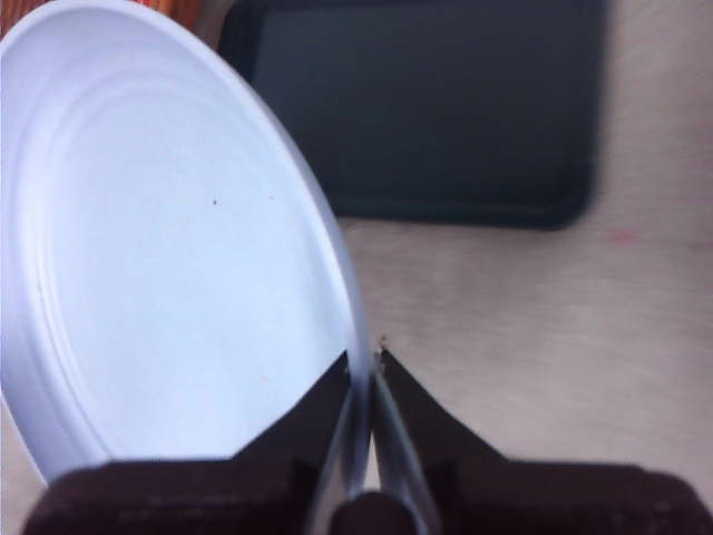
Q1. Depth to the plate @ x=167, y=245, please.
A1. 17.6 cm

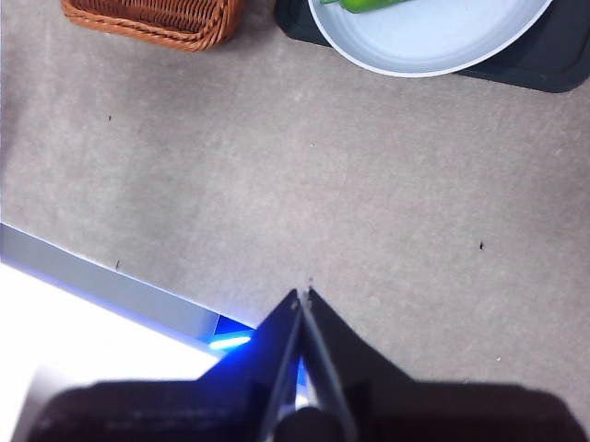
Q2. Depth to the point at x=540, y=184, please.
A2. 31.6 cm

